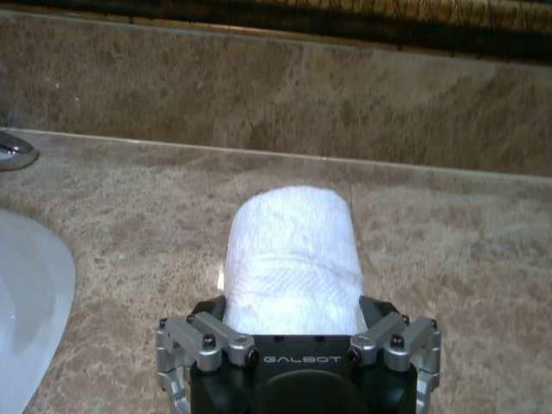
In the comparison between the point at x=17, y=78 and the point at x=96, y=206, the closer to the camera is the point at x=96, y=206.
The range offset of the point at x=349, y=186 beyond the point at x=77, y=364 is 17.1 centimetres.
The camera depth at the point at x=241, y=159 is 40.6 centimetres.
